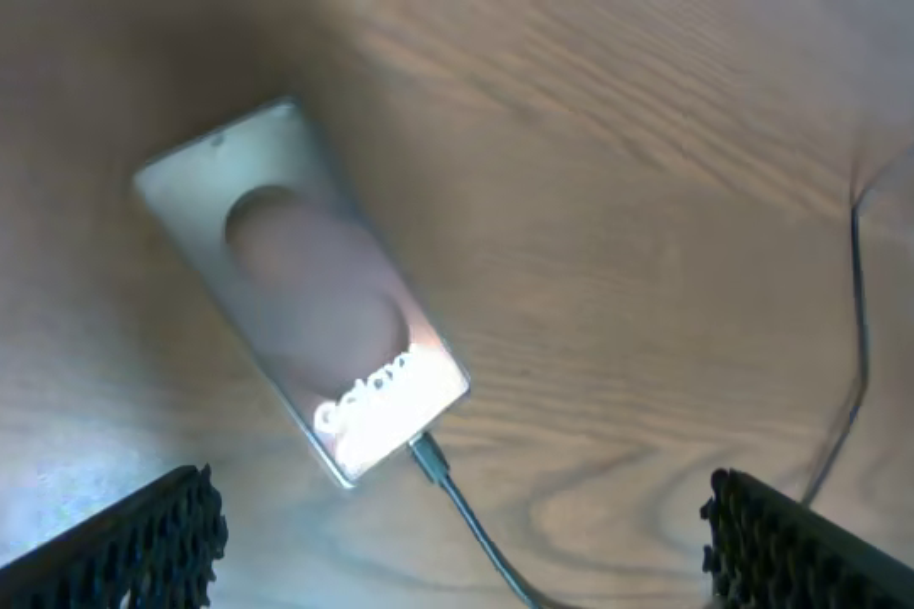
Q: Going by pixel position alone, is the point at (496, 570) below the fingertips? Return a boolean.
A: true
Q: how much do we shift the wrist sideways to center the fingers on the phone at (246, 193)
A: 0.099m to the left
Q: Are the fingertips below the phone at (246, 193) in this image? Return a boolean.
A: true
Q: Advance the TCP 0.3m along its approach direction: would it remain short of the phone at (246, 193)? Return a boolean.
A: false
